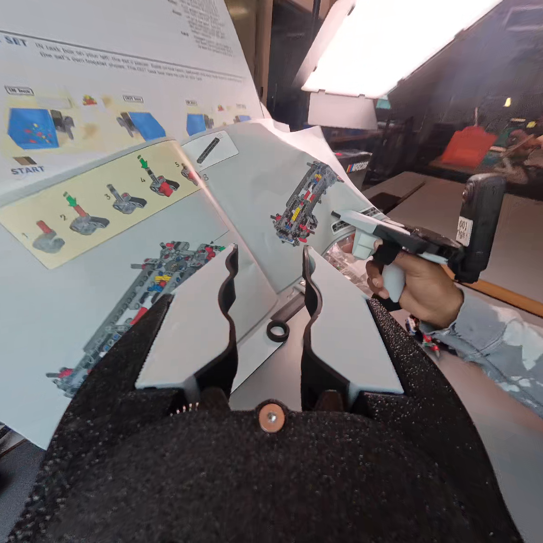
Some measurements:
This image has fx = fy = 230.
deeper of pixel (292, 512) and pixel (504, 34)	pixel (504, 34)
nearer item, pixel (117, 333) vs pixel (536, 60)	pixel (117, 333)
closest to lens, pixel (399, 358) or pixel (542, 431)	pixel (399, 358)
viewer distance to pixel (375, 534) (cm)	3.7
